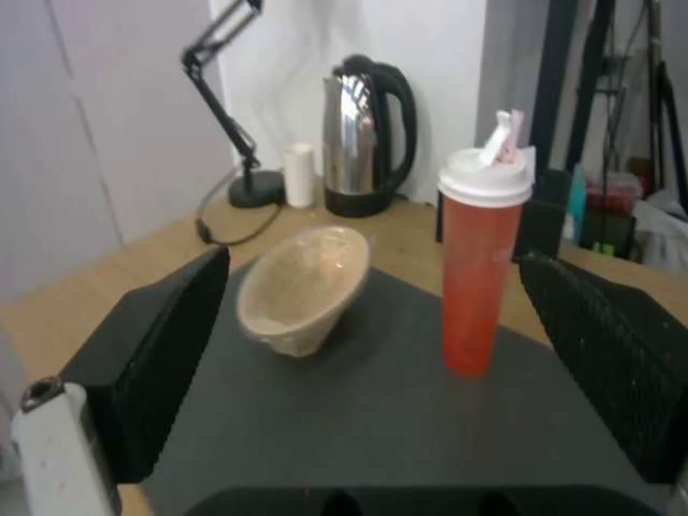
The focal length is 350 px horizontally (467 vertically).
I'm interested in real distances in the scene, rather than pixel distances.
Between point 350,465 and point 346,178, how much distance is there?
18.82 inches

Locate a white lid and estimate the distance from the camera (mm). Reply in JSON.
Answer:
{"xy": [481, 180], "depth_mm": 317}

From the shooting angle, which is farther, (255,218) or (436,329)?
(255,218)

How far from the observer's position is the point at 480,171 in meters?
0.322

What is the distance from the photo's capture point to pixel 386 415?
1.234 ft

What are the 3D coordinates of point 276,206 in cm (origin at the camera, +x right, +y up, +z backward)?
(-16.3, 9.6, -82.1)

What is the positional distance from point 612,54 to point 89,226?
2112mm

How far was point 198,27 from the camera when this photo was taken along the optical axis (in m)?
1.040

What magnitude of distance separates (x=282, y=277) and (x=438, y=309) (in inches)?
9.04

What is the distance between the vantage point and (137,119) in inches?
40.17

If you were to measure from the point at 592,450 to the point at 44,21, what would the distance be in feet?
4.080

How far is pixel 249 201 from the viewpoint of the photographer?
81.7 cm

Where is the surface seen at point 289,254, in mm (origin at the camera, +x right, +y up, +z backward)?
(-82, 7, -517)

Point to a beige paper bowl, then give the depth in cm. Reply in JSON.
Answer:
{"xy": [304, 287], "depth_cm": 51.9}

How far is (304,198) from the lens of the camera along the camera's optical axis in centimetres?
77.9

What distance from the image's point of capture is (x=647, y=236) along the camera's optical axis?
5.000 feet

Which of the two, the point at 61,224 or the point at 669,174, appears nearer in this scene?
the point at 61,224

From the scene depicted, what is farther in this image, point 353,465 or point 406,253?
point 406,253

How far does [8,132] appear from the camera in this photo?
0.860m
